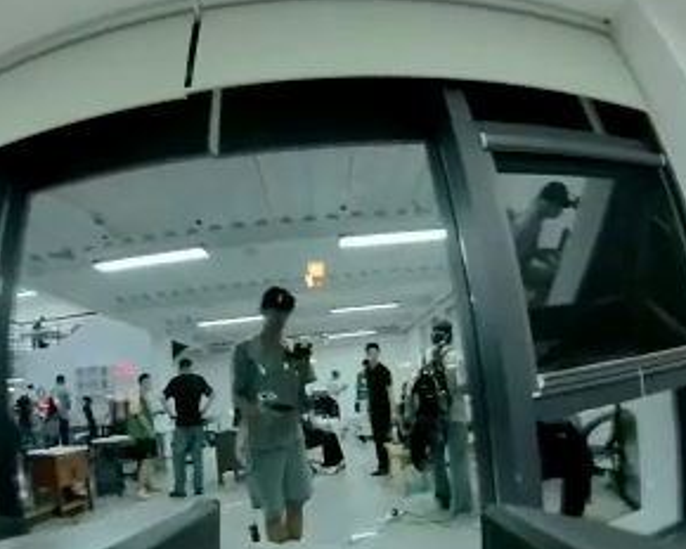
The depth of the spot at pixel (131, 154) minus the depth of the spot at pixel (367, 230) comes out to -2.10 m.
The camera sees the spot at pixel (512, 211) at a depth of 1.04 m.
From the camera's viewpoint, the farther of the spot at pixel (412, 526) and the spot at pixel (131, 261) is the spot at pixel (131, 261).
